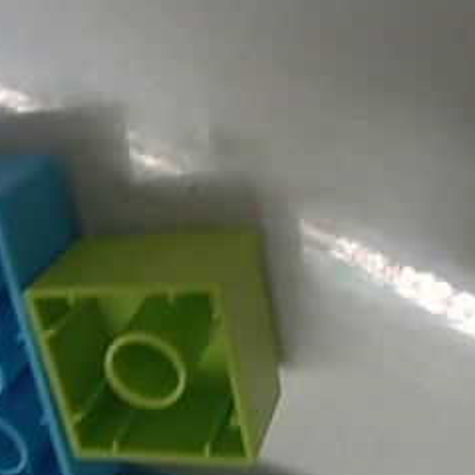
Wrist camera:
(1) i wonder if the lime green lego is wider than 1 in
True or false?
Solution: true
